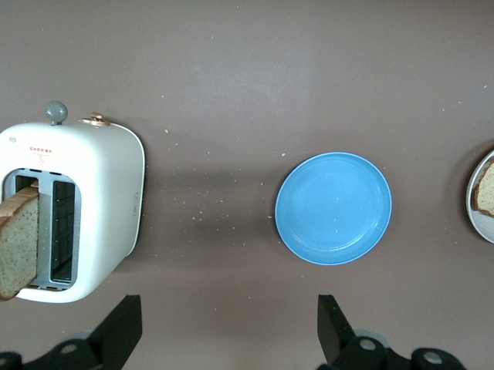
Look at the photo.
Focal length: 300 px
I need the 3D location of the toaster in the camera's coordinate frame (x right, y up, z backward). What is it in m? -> [-0.185, 0.030, -0.337]
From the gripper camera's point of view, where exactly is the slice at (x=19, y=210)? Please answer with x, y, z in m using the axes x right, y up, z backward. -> [-0.243, -0.023, -0.314]
